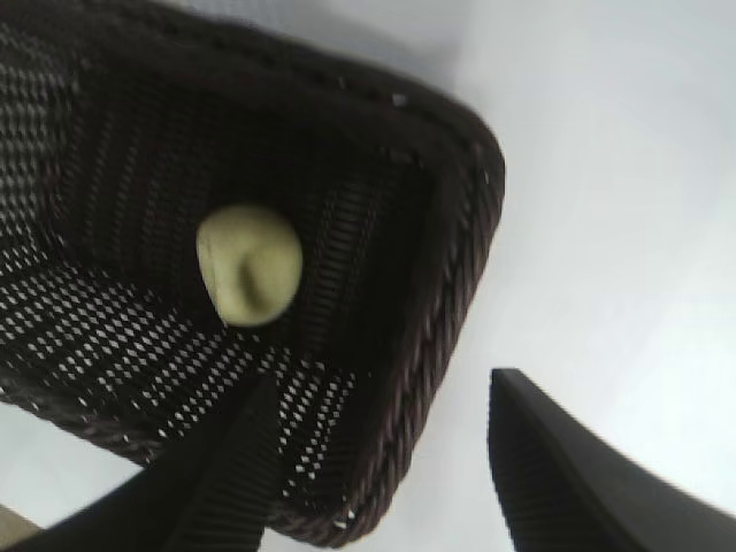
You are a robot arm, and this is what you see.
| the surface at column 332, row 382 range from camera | 0.341 m |
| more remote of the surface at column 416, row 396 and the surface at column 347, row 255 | the surface at column 347, row 255 |
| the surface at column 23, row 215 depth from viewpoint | 0.351 m |
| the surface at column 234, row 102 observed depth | 0.348 m |
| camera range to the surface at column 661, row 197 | 0.306 m |
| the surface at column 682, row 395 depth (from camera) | 0.305 m |
